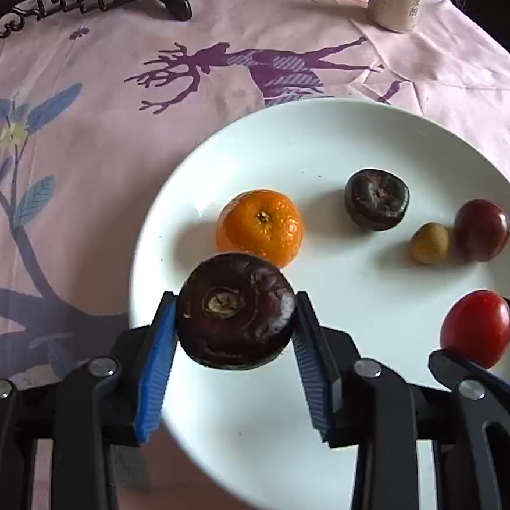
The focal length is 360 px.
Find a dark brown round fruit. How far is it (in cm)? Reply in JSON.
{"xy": [236, 318], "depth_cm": 10.5}
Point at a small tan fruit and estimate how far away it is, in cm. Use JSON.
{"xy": [430, 243], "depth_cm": 18.1}
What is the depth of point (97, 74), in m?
0.301
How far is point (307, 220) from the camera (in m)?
0.210
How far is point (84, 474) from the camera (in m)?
0.045
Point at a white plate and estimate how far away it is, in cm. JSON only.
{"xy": [291, 431], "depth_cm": 14.8}
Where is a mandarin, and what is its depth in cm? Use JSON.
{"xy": [260, 227], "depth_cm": 17.0}
